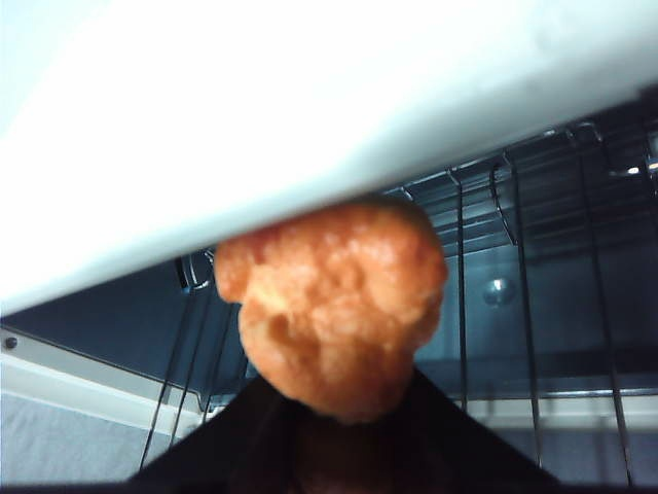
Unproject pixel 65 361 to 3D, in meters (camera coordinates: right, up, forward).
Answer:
(-0.137, -0.059, 0.235)

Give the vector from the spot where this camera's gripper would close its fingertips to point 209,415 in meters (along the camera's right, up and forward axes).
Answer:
(-0.078, -0.073, 0.159)

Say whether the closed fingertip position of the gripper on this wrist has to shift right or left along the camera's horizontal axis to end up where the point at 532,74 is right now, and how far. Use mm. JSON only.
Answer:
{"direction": "right", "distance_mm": 18}

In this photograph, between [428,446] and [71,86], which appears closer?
[428,446]

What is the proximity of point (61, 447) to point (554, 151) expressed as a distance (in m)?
0.520

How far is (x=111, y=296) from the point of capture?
0.853 ft

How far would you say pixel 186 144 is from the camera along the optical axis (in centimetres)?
7.3

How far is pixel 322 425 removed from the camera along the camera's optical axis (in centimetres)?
8.4

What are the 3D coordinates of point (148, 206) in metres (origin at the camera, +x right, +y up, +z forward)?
(-0.032, 0.007, 0.078)

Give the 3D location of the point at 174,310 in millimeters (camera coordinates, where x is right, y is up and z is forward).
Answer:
(-102, -40, 290)

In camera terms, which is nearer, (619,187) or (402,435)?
(402,435)

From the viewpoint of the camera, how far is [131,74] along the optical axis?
0.277ft

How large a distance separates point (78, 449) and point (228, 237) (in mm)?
477

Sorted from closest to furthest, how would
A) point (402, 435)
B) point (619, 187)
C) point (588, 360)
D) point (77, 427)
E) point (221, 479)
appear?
point (221, 479)
point (402, 435)
point (588, 360)
point (619, 187)
point (77, 427)

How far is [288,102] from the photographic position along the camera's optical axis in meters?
0.059

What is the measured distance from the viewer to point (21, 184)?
0.362ft

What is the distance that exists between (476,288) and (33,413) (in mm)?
565

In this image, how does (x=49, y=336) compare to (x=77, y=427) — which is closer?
(x=49, y=336)

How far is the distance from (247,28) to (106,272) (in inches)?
2.22

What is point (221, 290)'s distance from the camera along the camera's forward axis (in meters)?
0.087

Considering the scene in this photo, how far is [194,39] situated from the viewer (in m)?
0.073

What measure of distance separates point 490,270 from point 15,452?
1.913ft

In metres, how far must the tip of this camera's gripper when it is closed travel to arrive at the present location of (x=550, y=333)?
0.123

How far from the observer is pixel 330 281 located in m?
0.080

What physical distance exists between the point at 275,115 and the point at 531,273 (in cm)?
19.3

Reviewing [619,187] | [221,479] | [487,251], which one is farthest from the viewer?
[487,251]

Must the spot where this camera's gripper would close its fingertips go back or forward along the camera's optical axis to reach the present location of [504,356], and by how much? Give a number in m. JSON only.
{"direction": "forward", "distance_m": 0.088}
